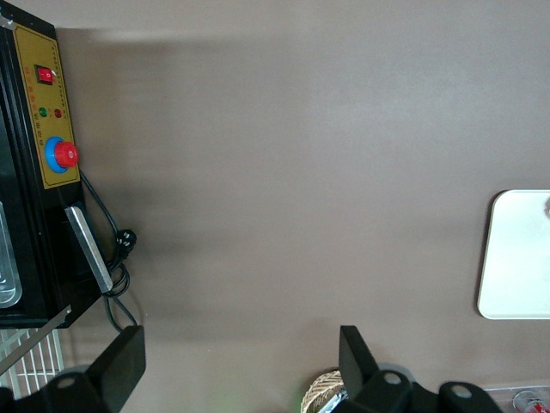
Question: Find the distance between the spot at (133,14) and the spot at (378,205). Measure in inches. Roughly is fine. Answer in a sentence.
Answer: In the real scene, the spot at (133,14) and the spot at (378,205) are separated by 21 in, point to point.

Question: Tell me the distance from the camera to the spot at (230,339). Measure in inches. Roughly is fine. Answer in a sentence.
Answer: The z-distance from the camera to the spot at (230,339) is 26 in.

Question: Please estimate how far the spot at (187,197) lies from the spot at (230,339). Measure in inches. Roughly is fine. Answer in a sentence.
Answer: Between the spot at (187,197) and the spot at (230,339), the distance is 12 in.

